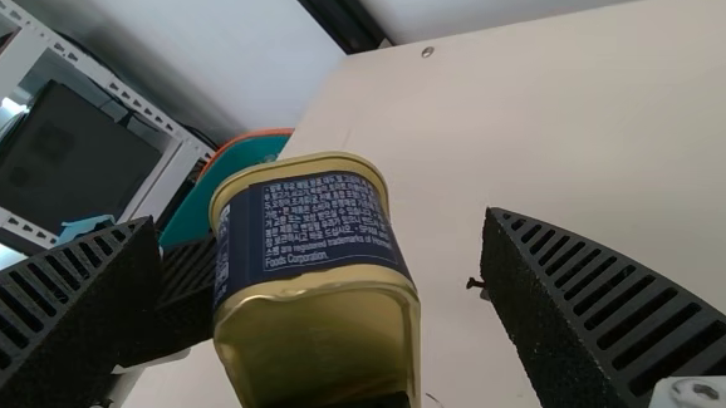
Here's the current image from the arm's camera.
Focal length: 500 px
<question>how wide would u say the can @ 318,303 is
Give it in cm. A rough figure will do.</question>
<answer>5 cm</answer>
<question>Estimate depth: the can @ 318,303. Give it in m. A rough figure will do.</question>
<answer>0.12 m</answer>
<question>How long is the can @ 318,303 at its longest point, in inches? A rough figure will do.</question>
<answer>3 in</answer>
